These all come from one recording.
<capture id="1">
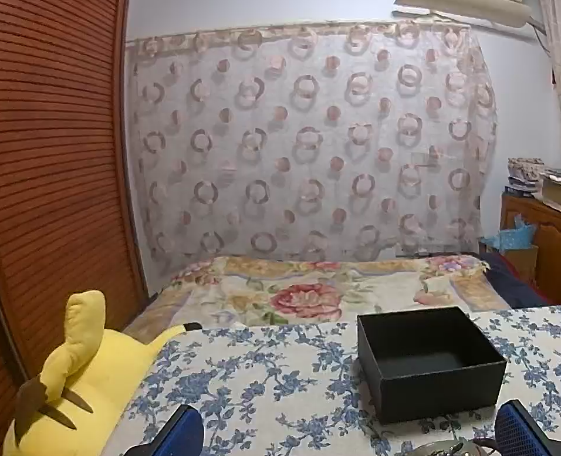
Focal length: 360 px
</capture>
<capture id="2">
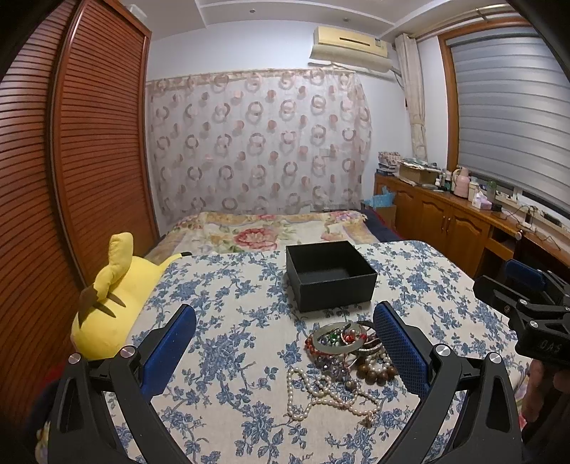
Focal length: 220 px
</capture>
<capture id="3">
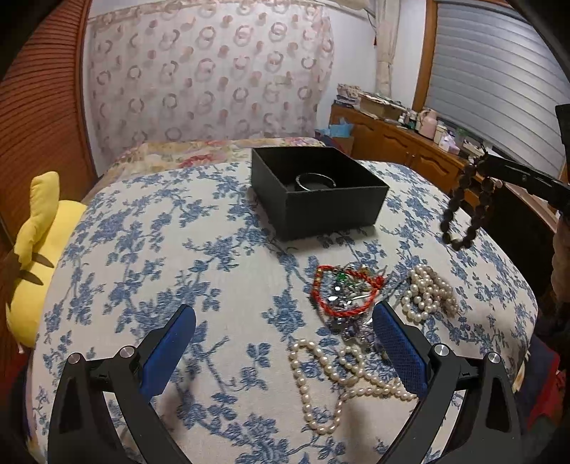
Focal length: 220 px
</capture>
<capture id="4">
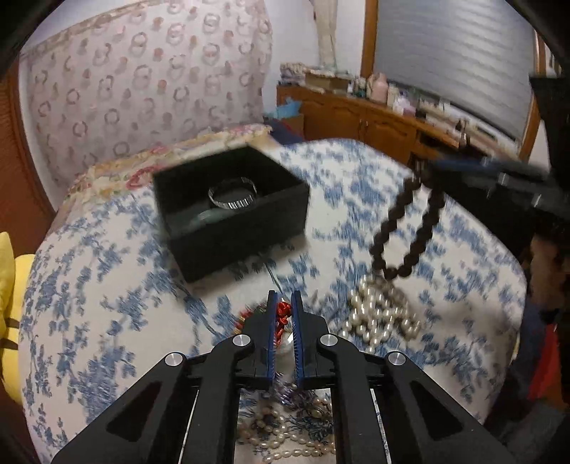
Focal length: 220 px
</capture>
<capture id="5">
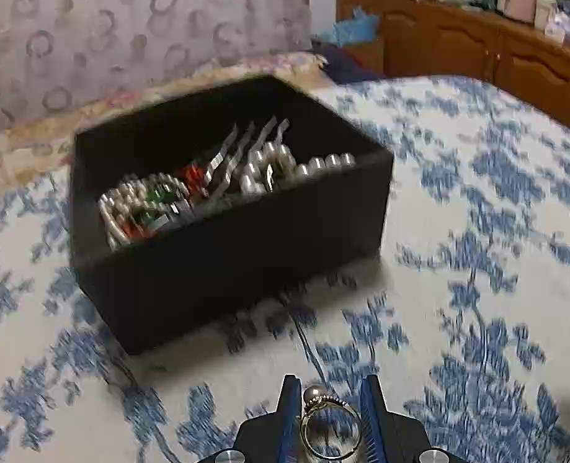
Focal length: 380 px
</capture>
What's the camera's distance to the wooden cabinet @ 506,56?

roughly 1.14 metres

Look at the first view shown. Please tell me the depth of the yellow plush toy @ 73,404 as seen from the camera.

roughly 0.49 metres

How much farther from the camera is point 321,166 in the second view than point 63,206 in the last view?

1.92 metres

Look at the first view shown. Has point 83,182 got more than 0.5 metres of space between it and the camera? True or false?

true

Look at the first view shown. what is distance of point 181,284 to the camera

roughly 1.41 metres

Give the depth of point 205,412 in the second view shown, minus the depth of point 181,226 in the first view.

-2.14 metres

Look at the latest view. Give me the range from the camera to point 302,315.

roughly 0.16 metres

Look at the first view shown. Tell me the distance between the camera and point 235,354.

roughly 0.45 metres

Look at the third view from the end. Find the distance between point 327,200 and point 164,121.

roughly 2.04 metres

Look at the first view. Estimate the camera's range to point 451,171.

roughly 2.10 metres

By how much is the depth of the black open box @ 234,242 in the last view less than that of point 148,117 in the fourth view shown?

1.25 metres

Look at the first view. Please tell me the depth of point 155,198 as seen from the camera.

roughly 2.29 metres

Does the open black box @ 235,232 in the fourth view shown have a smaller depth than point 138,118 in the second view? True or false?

true

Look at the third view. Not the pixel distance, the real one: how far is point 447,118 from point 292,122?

roughly 1.50 metres

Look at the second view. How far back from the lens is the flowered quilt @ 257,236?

roughly 1.30 metres

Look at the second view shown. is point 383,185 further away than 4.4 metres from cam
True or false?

false

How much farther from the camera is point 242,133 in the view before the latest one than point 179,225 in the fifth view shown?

1.10 metres

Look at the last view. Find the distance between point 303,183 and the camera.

roughly 0.14 metres

